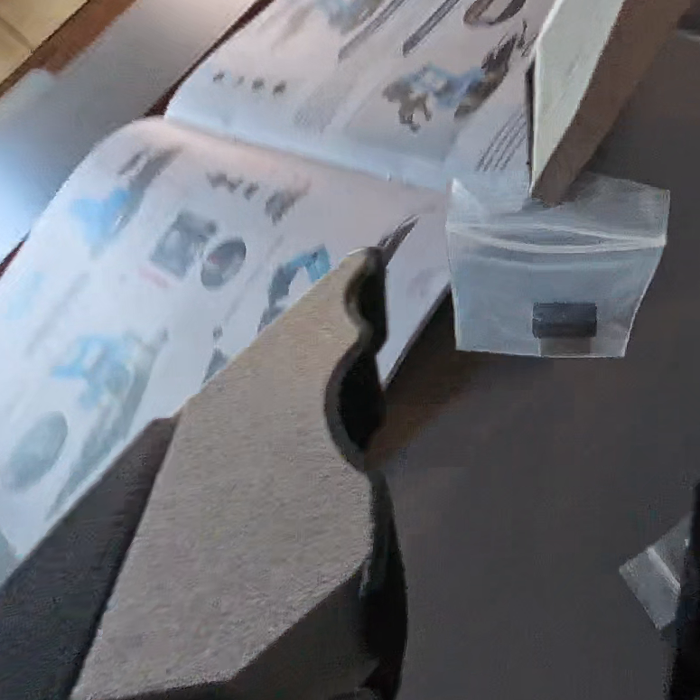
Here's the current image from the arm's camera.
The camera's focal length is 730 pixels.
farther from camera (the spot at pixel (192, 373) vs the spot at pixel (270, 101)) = The spot at pixel (270, 101)
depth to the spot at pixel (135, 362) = 36 centimetres
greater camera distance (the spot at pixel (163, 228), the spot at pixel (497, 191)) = The spot at pixel (163, 228)
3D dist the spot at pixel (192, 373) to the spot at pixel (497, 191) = 22 centimetres
